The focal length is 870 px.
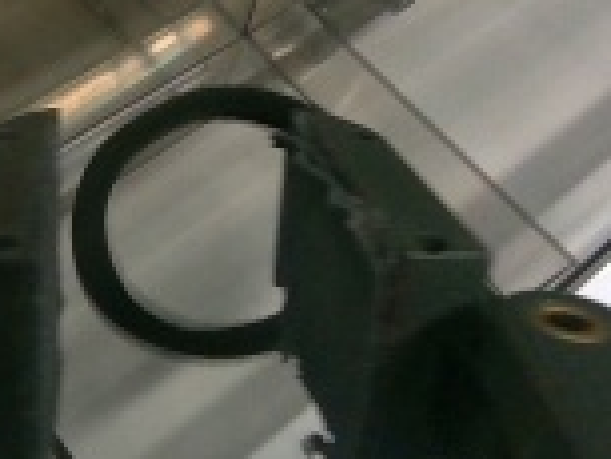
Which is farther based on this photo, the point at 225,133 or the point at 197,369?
the point at 225,133

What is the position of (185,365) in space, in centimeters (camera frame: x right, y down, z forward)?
(-2.2, 2.5, 16.3)

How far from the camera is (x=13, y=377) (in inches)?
2.96

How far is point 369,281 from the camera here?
8.1 centimetres

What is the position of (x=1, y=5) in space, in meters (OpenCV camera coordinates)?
(-0.069, -0.052, 0.188)

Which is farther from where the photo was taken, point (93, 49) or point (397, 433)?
point (93, 49)

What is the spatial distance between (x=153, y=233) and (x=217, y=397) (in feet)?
0.116

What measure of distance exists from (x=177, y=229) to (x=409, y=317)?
0.102 metres

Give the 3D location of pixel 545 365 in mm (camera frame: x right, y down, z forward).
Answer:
(17, 10, 70)

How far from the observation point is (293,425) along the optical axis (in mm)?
163

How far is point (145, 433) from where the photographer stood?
0.155 m

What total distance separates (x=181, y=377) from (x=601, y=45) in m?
0.131

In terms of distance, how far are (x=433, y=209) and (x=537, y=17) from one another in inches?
5.98

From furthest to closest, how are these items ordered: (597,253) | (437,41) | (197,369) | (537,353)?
(437,41), (197,369), (597,253), (537,353)

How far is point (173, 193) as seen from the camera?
0.180m

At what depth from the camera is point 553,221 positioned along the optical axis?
7.72 inches

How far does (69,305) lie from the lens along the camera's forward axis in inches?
6.39

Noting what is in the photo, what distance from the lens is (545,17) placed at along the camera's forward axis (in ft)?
0.737

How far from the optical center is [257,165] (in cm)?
18.8

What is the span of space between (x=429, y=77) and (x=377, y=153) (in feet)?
0.379

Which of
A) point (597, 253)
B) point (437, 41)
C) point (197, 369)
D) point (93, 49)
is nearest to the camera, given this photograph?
point (597, 253)

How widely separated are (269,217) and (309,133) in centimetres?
8.2

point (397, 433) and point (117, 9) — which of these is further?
point (117, 9)
